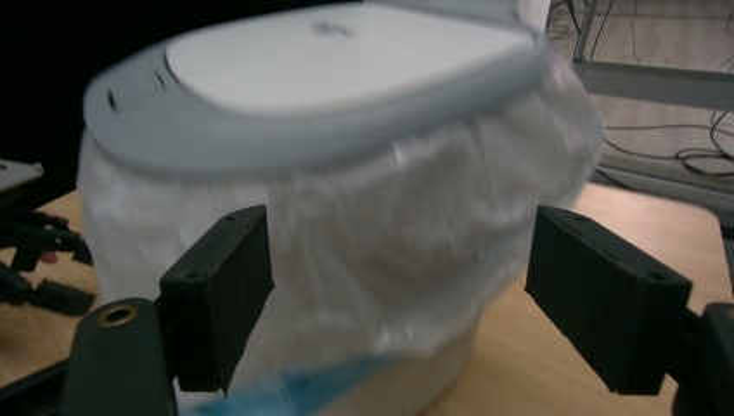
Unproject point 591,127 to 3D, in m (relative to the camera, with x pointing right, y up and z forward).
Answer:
(0.104, 0.037, 0.173)

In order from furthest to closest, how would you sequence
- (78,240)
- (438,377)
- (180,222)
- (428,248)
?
(78,240), (438,377), (428,248), (180,222)

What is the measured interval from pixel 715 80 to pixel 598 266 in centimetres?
189.3

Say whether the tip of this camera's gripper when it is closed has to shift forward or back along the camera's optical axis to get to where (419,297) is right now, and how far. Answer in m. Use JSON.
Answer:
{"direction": "forward", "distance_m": 0.037}

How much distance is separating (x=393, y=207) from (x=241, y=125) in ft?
0.178

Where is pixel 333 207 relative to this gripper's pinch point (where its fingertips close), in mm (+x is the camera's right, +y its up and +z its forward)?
(-19, 7, 5)

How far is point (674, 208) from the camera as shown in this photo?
0.443 m

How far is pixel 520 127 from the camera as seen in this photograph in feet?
0.468

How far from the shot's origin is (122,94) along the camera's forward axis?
147mm

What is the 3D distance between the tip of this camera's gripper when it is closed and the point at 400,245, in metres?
0.021

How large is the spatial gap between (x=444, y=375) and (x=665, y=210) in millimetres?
362

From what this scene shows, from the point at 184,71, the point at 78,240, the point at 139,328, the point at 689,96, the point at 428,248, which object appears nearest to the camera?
the point at 139,328

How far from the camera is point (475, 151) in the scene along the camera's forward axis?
0.432 ft

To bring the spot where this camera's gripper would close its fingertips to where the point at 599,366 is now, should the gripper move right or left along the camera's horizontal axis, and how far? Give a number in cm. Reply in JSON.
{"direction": "right", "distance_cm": 4.0}

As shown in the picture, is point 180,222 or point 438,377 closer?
point 180,222

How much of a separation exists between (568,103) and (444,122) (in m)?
0.076

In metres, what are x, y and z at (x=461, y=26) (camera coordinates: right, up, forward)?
(0.048, 0.091, 0.188)

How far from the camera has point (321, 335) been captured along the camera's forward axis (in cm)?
14.6

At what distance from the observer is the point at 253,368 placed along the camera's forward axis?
149 millimetres

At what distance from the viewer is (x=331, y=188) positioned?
0.380ft

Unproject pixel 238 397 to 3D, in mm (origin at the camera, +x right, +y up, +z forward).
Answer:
(-55, -82, 161)

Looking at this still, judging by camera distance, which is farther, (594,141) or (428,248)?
(594,141)

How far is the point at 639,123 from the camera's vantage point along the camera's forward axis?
189.1cm

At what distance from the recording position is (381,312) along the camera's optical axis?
147 millimetres

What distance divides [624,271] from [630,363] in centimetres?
1.8

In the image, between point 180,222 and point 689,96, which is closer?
point 180,222

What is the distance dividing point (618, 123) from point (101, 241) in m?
2.294
